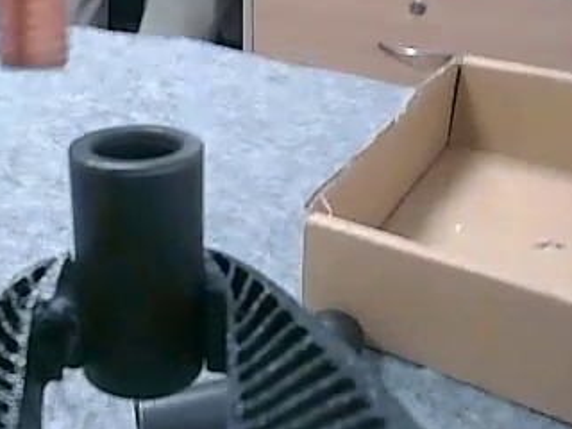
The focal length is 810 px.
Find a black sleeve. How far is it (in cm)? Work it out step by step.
Position in the image: (134, 240)
Edge pixels: (135, 125), (143, 398)
Span in pixels = √((143 - 135)² + (398 - 125)²) = 273 px
Physical span ≈ 4.1 cm
Depth = focal length × physical span / span in pixels = 810 × 4.1 / 273 = 12.2 cm
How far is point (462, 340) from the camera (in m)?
0.229
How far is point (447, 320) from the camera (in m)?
0.229
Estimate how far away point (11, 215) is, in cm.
32.5
